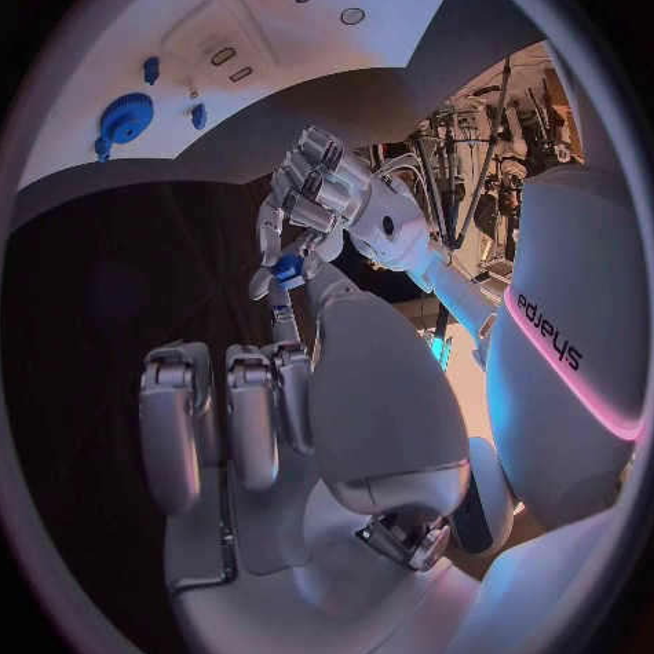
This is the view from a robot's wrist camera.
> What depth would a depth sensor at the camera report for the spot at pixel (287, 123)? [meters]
0.275 meters or so.
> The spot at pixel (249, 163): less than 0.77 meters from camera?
Yes
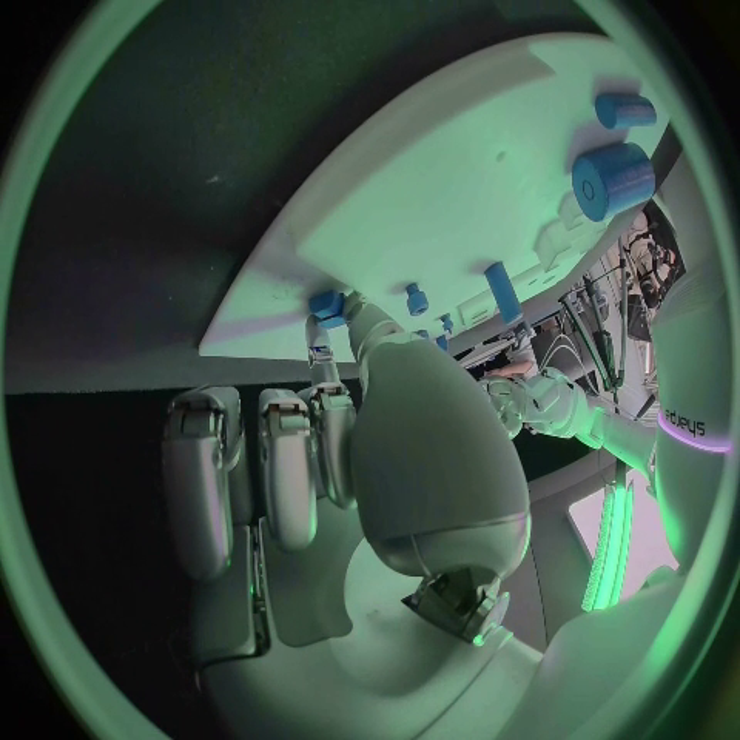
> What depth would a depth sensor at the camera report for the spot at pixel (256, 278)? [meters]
0.096 meters or so.
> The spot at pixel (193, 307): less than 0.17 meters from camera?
Yes
